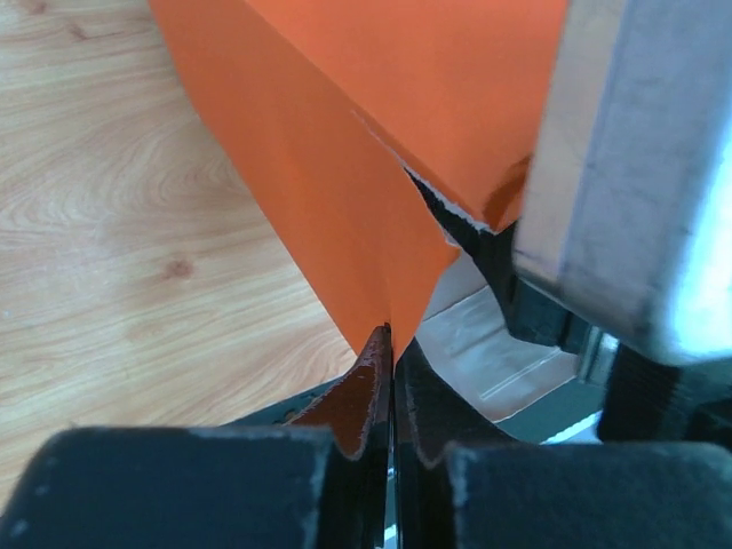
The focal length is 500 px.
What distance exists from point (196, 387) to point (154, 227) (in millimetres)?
111

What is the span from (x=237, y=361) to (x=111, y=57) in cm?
20.2

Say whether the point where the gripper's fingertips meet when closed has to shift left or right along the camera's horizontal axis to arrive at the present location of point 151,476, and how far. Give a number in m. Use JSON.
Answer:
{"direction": "left", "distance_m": 0.022}

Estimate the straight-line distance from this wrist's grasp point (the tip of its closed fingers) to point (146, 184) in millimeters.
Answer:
226

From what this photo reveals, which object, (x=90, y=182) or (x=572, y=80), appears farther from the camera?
(x=90, y=182)

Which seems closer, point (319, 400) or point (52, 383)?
point (319, 400)

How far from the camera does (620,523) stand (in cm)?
2.9

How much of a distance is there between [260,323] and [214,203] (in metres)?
0.087

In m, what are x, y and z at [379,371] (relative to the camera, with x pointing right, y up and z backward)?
(0.003, -0.021, -0.105)

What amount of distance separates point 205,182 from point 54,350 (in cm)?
13.6

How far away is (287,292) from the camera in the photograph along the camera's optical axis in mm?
355

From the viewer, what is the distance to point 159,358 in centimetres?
33.1

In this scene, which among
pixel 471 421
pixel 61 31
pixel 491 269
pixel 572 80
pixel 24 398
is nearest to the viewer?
pixel 572 80

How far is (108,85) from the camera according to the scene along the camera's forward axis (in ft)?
0.957

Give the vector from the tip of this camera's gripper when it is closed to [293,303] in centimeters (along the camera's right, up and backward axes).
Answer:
(-6.0, -0.2, -20.8)

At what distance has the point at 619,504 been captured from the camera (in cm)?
3.0

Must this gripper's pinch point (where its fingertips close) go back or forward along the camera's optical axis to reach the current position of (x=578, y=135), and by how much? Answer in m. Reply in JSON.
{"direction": "back", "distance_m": 0.097}

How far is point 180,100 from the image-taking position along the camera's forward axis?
306 mm

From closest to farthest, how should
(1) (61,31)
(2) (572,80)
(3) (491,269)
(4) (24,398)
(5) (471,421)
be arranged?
1. (2) (572,80)
2. (5) (471,421)
3. (3) (491,269)
4. (1) (61,31)
5. (4) (24,398)

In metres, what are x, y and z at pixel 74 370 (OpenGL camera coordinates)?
(-0.179, -0.059, -0.314)

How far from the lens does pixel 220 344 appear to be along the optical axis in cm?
34.4

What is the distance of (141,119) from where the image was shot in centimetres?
30.1

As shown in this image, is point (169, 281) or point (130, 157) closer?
point (130, 157)

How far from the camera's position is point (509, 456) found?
3.2 centimetres

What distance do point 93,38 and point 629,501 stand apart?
33.9cm

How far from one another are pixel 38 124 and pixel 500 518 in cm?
33.1

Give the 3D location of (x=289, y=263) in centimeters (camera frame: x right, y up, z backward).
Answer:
(-5.3, 0.8, -35.1)
